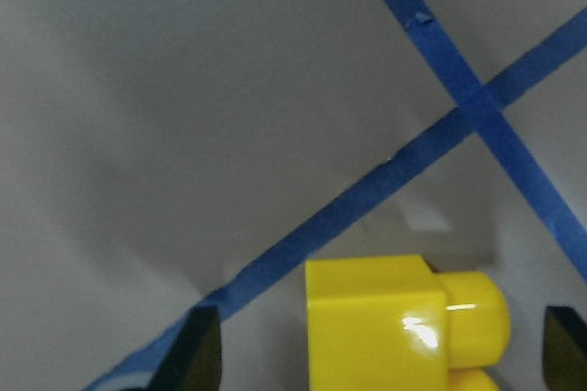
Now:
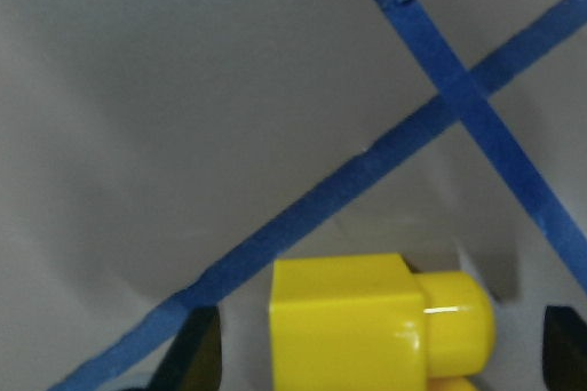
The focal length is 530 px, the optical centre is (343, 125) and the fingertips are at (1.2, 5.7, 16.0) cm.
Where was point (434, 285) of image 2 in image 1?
[454, 284]
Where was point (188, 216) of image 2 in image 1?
[225, 220]
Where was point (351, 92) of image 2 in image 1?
[376, 105]
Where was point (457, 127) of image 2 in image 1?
[473, 137]
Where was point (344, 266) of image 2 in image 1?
[371, 267]
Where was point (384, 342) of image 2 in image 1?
[410, 336]
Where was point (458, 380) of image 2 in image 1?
[475, 370]
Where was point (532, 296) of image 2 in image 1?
[543, 295]
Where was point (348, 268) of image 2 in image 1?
[374, 268]
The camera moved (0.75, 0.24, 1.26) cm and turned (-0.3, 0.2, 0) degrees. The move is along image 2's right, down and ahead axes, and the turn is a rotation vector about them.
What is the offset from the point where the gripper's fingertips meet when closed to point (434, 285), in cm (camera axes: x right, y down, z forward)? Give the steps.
Same point in image 1: (454, 284)
Lens distortion: small
Corrected for the turn = (454, 284) rotated by (0.3, -0.2, 0) degrees = (452, 281)
Disparity in x = 452 - 434 = 18 px
Pixels from centre = 452 - 343 = 109 px
Depth = (focal length * move right - pixels from centre * move ahead) / disparity = (530 * 0.75 - 109 * 1.26) / 18 = (397.5 - 137.34) / 18 = 260.16 / 18 = 14.5 cm
Right of the camera = (x - centre x) * depth / focal length = (434 - 343) * 14.5 / 530 = 2.5 cm
Down from the camera = (y - centre y) * depth / focal length = (285 - 125) * 14.5 / 530 = 4.4 cm
Offset = (right, down, depth) - fingertips = (2.5, 4.4, 14.5) - (1.2, 5.7, 16.0) = (1.3, -1.3, -1.5) cm
Is that point where the fingertips would close? maybe
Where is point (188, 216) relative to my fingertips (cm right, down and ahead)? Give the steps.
Same point in image 1: (225, 220)
Lens distortion: small
Corrected for the turn = (225, 220) rotated by (0.3, -0.2, 0) degrees = (223, 217)
Disparity in x = 223 - 188 = 35 px
Pixels from centre = 223 - 343 = -120 px
Depth = (focal length * move right - pixels from centre * move ahead) / disparity = (530 * 0.75 - (-120) * 1.26) / 35 = (397.5 - (-151.2)) / 35 = 548.7 / 35 = 15.7 cm
Right of the camera = (x - centre x) * depth / focal length = (188 - 343) * 15.7 / 530 = -4.6 cm
Down from the camera = (y - centre y) * depth / focal length = (216 - 125) * 15.7 / 530 = 2.7 cm
Offset = (right, down, depth) - fingertips = (-4.6, 2.7, 15.7) - (1.2, 5.7, 16.0) = (-5.8, -3.0, -0.3) cm
Is that point where the fingertips would close? no
